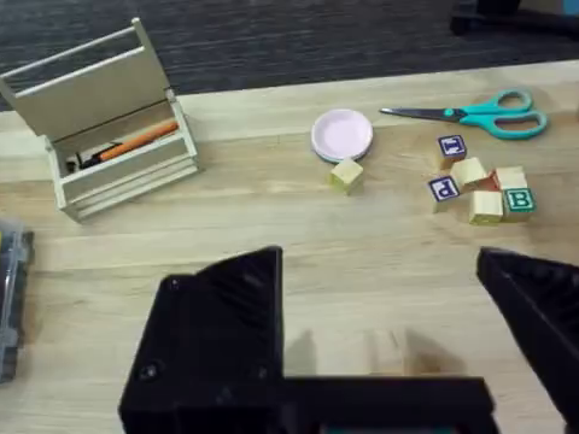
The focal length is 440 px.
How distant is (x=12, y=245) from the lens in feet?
1.803

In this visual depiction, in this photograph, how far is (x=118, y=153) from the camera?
614 mm

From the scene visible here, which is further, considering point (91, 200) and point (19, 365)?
point (91, 200)

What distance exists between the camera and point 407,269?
1.688 feet

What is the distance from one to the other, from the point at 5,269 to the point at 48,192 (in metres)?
0.129

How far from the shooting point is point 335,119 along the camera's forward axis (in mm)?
609

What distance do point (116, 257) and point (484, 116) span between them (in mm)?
515

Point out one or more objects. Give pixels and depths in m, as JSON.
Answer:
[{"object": "scissors", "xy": [479, 115], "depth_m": 0.588}]

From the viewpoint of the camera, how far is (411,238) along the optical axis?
53.2cm

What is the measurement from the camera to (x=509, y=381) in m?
0.451

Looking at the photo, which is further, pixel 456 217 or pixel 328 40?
pixel 328 40

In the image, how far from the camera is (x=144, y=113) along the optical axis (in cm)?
61.8

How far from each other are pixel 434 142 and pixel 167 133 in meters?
0.372

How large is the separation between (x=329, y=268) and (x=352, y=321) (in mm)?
68

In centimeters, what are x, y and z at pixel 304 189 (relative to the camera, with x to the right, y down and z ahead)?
(2.0, -3.5, 57.6)

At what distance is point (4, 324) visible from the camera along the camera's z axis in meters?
0.503

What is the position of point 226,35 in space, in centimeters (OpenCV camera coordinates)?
(-29.1, -83.3, 202.1)

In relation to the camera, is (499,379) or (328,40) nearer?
(499,379)
